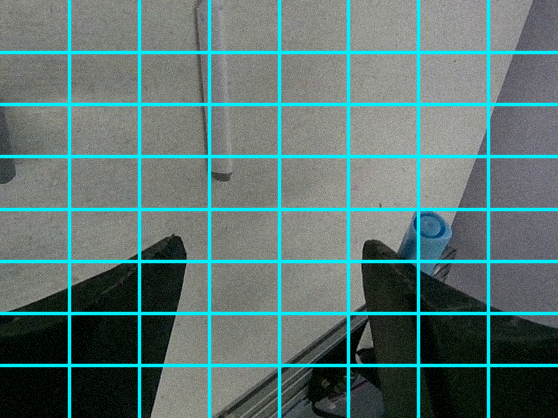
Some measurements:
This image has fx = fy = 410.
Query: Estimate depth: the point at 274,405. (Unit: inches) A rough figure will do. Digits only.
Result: 18
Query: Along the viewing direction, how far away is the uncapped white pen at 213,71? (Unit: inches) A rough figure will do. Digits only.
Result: 8
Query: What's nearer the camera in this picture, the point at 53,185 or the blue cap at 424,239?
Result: blue cap at 424,239
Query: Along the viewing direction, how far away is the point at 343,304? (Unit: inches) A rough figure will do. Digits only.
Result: 19
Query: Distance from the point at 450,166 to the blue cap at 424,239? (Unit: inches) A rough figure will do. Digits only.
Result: 18
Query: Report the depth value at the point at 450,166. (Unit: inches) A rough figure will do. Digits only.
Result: 21
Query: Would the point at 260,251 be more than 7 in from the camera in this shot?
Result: Yes
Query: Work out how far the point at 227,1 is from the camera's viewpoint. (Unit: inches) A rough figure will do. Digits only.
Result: 8
